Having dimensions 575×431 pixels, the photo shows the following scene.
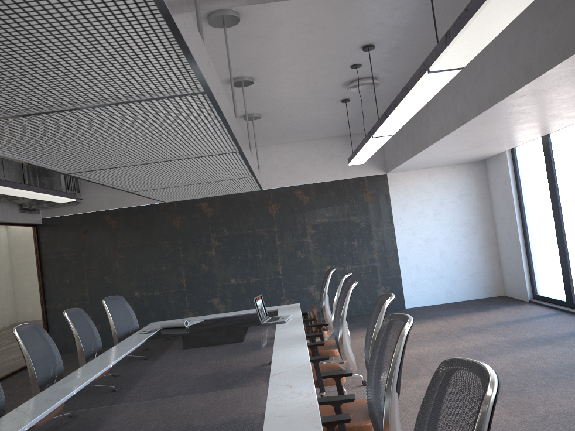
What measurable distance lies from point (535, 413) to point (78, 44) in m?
4.08

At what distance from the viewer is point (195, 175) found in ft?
16.6

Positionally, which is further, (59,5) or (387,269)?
(387,269)

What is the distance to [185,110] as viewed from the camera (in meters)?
2.66

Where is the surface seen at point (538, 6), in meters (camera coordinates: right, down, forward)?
(1.81, -1.50, 3.72)

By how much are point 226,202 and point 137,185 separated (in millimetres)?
4459

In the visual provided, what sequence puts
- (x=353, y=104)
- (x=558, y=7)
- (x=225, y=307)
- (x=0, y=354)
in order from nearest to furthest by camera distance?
(x=558, y=7) → (x=353, y=104) → (x=0, y=354) → (x=225, y=307)

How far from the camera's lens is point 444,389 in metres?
1.57

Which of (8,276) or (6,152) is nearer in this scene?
(6,152)

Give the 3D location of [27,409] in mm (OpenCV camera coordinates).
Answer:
(-1627, 1210, 3261)

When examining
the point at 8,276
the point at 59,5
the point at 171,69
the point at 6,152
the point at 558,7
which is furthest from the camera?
the point at 8,276

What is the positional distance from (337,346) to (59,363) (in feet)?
7.96

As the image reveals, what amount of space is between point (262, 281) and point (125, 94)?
7.59 meters

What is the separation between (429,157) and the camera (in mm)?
8084

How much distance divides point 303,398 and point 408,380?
2.88 m

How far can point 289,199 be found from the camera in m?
9.71

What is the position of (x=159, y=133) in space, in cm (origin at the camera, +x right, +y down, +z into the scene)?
(-76, -49, 310)

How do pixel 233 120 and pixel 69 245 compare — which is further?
pixel 69 245

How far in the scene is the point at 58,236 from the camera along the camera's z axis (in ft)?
31.8

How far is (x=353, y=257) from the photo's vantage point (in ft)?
31.7

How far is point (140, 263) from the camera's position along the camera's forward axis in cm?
967

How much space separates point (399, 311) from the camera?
31.0 feet

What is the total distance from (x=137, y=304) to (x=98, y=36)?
8567mm
